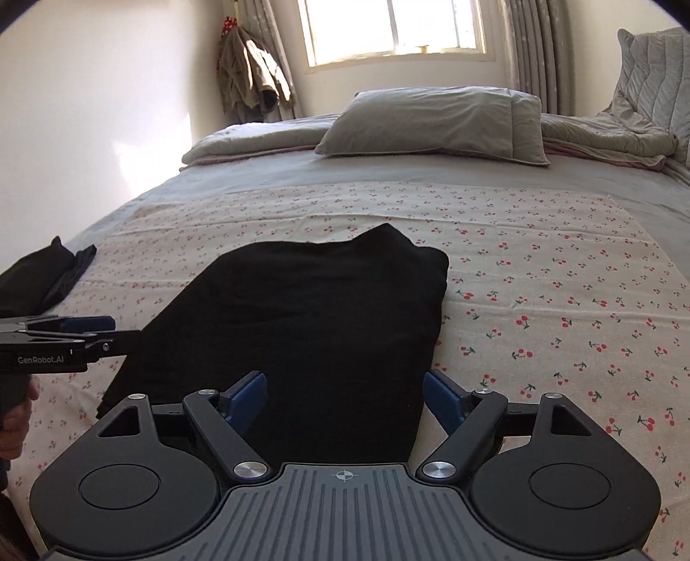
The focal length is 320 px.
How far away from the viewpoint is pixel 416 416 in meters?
0.18

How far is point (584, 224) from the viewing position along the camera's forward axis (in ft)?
1.30

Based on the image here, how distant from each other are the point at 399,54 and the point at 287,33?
93.9 centimetres

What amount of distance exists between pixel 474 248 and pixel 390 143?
0.59 meters

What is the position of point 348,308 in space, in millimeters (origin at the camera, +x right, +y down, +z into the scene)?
(2, 8, 274)

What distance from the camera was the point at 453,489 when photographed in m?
0.05

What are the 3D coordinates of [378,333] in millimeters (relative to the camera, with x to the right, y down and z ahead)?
(24, 25, 236)

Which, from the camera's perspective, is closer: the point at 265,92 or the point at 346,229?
the point at 346,229

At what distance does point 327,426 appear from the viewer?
7.15 inches

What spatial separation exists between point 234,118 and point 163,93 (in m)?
0.67

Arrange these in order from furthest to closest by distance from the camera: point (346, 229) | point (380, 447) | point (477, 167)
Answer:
point (477, 167), point (346, 229), point (380, 447)

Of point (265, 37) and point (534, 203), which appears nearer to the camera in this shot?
point (534, 203)

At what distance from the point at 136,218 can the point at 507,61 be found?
248.5cm

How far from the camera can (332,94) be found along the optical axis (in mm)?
2211

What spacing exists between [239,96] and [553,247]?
7.954 ft

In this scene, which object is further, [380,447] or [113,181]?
[113,181]

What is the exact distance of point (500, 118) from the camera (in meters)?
0.69

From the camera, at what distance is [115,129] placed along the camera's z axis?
1.31 metres

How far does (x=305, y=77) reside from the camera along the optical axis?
2.16m

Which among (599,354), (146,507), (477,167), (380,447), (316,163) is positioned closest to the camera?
(146,507)

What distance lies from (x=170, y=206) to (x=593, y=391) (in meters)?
0.95

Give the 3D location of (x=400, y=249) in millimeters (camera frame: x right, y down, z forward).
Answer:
(54, -50, 319)

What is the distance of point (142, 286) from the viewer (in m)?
0.43
